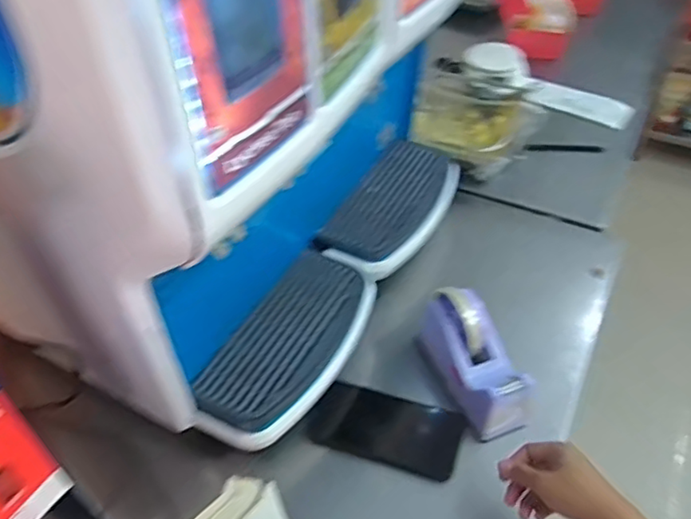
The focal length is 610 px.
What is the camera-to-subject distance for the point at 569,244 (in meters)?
0.915

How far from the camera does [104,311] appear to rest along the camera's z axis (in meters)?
0.525

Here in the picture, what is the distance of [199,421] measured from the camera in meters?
0.646

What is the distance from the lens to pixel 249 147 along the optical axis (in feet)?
1.312

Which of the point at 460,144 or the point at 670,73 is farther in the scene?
the point at 670,73

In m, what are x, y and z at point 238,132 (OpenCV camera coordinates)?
(-0.066, -0.079, 0.380)

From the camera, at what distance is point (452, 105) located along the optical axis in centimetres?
112.7

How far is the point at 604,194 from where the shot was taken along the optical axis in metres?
1.029

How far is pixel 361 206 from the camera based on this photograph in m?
0.850

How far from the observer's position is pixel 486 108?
1.099 m

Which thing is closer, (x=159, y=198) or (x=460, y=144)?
(x=159, y=198)

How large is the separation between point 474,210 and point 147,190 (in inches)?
27.95

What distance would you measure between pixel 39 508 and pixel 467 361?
0.449m

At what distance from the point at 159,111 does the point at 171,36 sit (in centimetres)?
3.8

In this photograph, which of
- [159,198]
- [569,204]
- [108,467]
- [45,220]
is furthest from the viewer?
[569,204]

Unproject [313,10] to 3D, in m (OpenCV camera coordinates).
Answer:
(-0.021, -0.163, 0.403)

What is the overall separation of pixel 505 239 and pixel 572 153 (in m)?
0.225

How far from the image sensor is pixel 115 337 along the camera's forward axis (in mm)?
559

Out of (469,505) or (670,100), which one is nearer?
(469,505)

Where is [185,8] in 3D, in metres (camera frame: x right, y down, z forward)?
(-0.080, -0.126, 0.309)

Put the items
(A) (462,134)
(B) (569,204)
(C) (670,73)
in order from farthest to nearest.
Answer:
(C) (670,73) > (A) (462,134) > (B) (569,204)

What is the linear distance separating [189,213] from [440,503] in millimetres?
477

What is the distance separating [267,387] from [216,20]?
42.7 cm
